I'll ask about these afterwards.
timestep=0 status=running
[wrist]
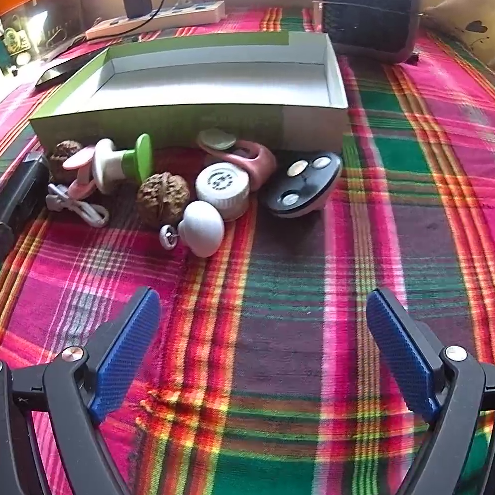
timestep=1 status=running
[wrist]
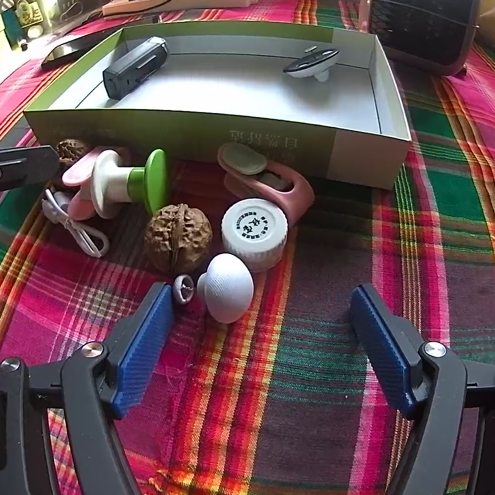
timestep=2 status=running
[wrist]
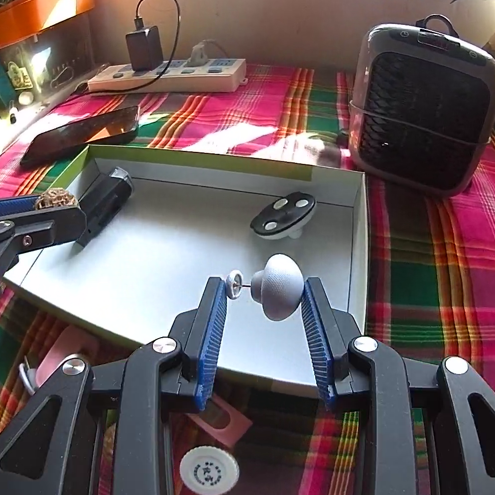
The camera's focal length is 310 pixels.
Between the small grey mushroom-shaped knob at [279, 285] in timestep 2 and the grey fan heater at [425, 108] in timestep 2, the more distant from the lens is the grey fan heater.
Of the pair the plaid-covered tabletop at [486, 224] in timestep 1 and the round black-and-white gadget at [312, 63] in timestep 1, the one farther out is the round black-and-white gadget.
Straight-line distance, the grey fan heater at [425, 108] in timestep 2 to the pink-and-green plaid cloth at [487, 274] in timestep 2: 13.4 centimeters.
